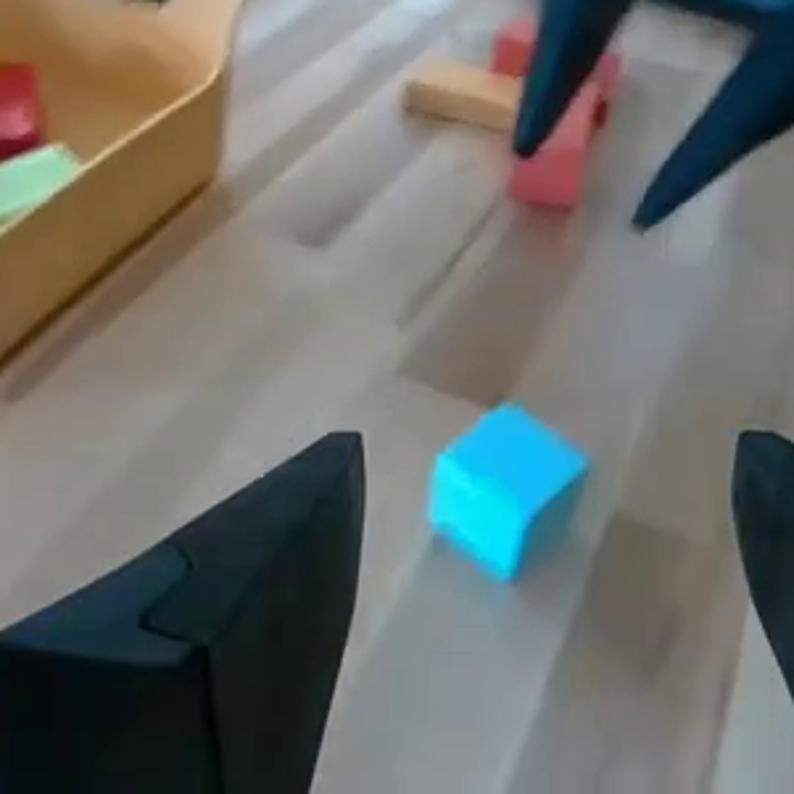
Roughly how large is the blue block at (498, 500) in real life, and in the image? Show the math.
Actual span ~ 4.1 cm
Endpoints: (461, 550), (550, 432)
Span in the image = sqrt((550 - 461)**2 + (550 - 432)**2) = 148 px
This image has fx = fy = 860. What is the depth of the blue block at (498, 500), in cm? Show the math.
Depth = focal length * actual span / span in the image = 860 * 4.1 / 148 = 23.8 cm
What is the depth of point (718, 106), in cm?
25.1
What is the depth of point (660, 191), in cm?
26.1
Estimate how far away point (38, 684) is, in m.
0.039
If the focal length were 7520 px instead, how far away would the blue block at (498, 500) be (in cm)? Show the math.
Depth = focal length * actual span / span in the image = 7520 * 4.1 / 148 = 208.3 cm
